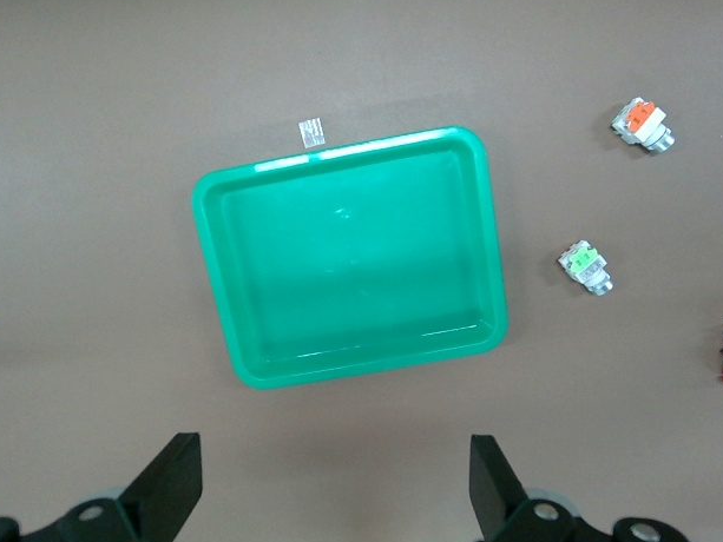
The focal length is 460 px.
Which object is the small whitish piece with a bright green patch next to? It is next to the tray, on its right side.
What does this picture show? An empty green tray lies on a plain grayish-brown surface with two small whitish pieces to its right and black gripper fingers at the bottom edge.
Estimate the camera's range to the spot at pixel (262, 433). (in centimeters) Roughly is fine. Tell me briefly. That's 61 cm.
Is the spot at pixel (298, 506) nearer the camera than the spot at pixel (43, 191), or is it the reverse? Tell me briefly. Looks like the spot at pixel (43, 191).
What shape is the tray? Rectangular with rounded corners
